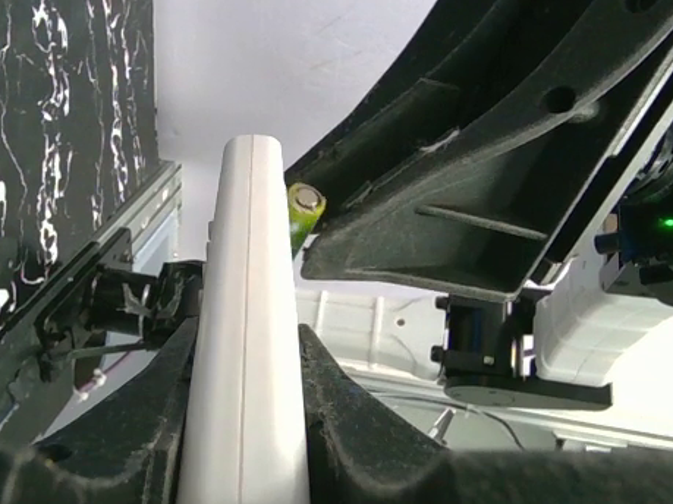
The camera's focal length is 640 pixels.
How much depth separates the surface at (x=493, y=25) from the surface at (x=28, y=153)? Measure in centimetres.
The surface at (x=28, y=153) is farther by 25.7 centimetres.
How much depth separates the surface at (x=266, y=314) from the surface at (x=233, y=173)? Measure in centimetres.
The surface at (x=233, y=173) is farther by 4.8 centimetres.
How much depth separates the surface at (x=245, y=142) from the surface at (x=200, y=31)? Measure in centimetres.
The surface at (x=200, y=31) is farther by 59.2 centimetres.
